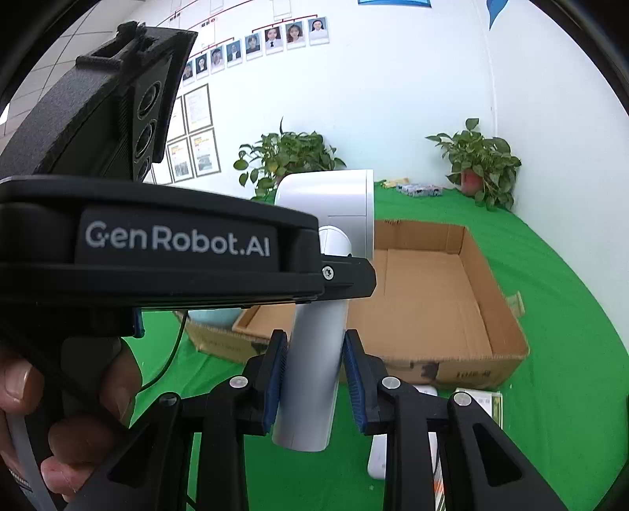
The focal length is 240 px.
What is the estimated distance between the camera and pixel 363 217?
4.95 inches

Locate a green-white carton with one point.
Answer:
(483,405)

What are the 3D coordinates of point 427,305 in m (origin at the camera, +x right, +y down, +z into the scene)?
(0.182, 0.053, 0.358)

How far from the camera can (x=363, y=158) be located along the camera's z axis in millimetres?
1147

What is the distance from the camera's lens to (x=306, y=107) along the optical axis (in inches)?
41.82

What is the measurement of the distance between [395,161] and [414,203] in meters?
0.42

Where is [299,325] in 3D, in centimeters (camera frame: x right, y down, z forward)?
(-0.7, 2.4, 10.8)

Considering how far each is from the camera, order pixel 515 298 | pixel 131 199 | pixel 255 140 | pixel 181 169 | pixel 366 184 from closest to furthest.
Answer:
pixel 131 199, pixel 366 184, pixel 515 298, pixel 255 140, pixel 181 169

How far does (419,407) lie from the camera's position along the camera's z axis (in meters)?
0.06

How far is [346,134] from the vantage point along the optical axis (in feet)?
3.60

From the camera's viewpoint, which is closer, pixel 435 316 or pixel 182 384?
pixel 182 384

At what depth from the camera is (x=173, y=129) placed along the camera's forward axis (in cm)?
130.4

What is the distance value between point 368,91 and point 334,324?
4.177 feet

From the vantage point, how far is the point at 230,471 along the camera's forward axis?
0.04 meters

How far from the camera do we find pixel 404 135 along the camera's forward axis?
101.4cm

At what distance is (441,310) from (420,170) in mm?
1016

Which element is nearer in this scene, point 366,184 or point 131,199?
point 131,199

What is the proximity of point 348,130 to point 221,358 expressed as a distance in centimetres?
119.3
